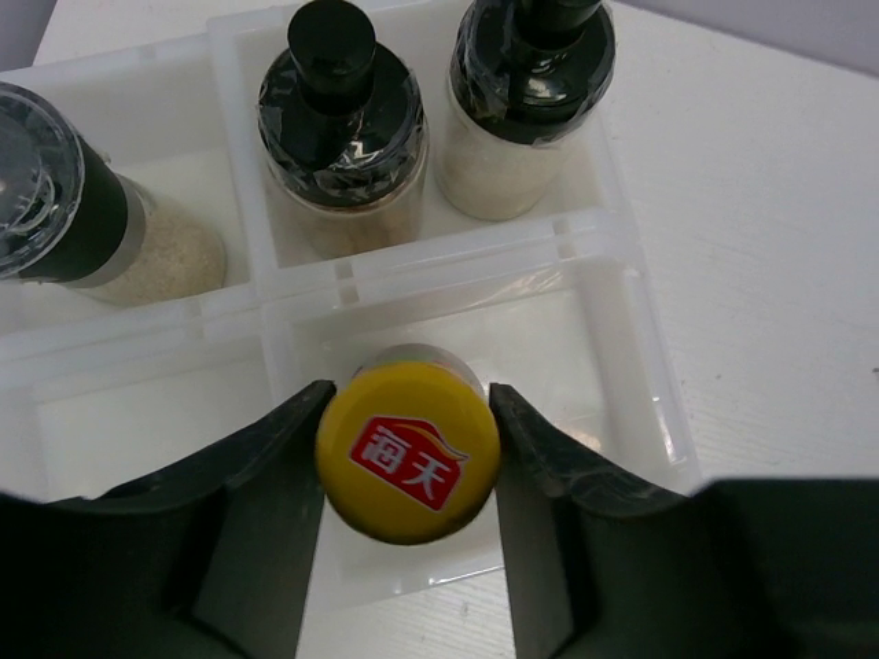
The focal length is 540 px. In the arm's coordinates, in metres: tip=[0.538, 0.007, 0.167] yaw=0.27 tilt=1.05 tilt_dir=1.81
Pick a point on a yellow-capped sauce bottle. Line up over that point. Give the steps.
Yellow-capped sauce bottle: at (407, 452)
Where the gripper would land: (409, 395)
Gap right in the picture ≈ -0.002 m
Gap up in the picture ≈ -0.013 m
Picture right, in the arm's axes = (cos(yaw), sin(yaw)) = (cos(0.27), sin(0.27)) = (0.964, 0.267)
Picture up, in the arm's axes = (-sin(yaw), cos(yaw)) = (-0.267, 0.964)
Move = gap right · picture right + gap up · picture up = -0.002 · (0.964, 0.267) + (-0.013) · (-0.267, 0.964) = (0.002, -0.013) m
New position = tip + move = (0.538, 0.007) + (0.002, -0.013) = (0.540, -0.006) m
Length of the move = √(0.002² + (-0.013)²) = 0.013 m
Already lined up (within 0.02 m)? 0.013 < 0.02, so yes
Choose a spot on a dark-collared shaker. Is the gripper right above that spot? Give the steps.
Dark-collared shaker: at (55, 192)
Where the gripper would land: (409, 395)
Gap right in the picture ≈ -0.109 m
Gap up in the picture ≈ 0.061 m
Picture right, in the arm's axes = (cos(yaw), sin(yaw)) = (cos(0.27), sin(0.27)) = (0.964, 0.267)
Picture up, in the arm's axes = (-sin(yaw), cos(yaw)) = (-0.267, 0.964)
Move = gap right · picture right + gap up · picture up = -0.109 · (0.964, 0.267) + 0.061 · (-0.267, 0.964) = (-0.121, 0.030) m
New position = tip + move = (0.538, 0.007) + (-0.121, 0.030) = (0.417, 0.037) m
Length of the move = √((-0.121)² + 0.030²) = 0.125 m
Lined up (within 0.02 m)? 0.125 ≥ 0.02, so no
